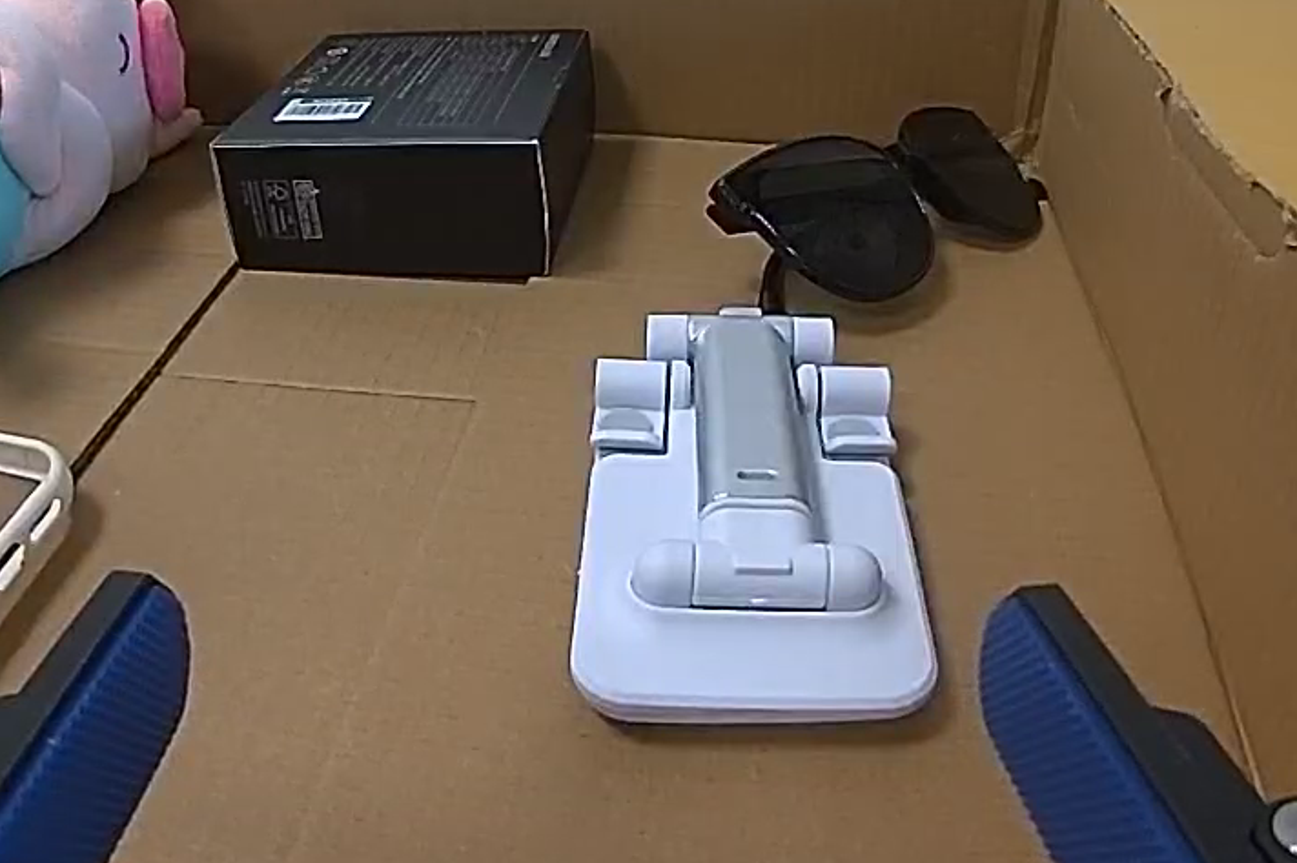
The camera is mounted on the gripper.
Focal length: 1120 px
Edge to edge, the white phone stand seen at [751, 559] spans 62 millimeters.
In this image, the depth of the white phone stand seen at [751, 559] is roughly 185 millimeters.
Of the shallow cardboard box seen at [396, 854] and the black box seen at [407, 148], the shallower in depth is the shallow cardboard box.
